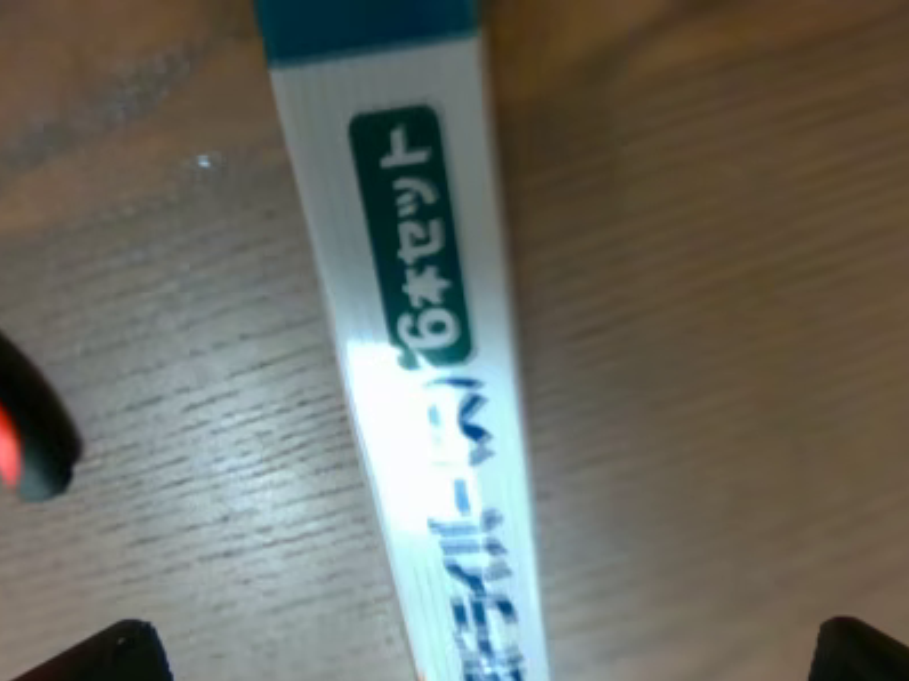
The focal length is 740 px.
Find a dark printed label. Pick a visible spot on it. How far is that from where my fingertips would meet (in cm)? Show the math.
Where the fingertips would meet: pixel (473, 680), depth ≈ 9.5 cm
Dark printed label: pixel (393, 135), depth ≈ 7.2 cm
Forward = object depth - fingertip depth = 7.2 - 9.5 = -2.3 cm
Right of the fingertips ≈ -0.8 cm
Down from the fingertips ≈ -6.1 cm
Total distance = √(forward² + right² + down²) = √((-2.3)² + (-0.8)² + (-6.1)²) = 6.6 cm
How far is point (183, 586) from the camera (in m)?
0.193
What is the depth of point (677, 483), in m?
0.189
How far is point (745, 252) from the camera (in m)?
0.161
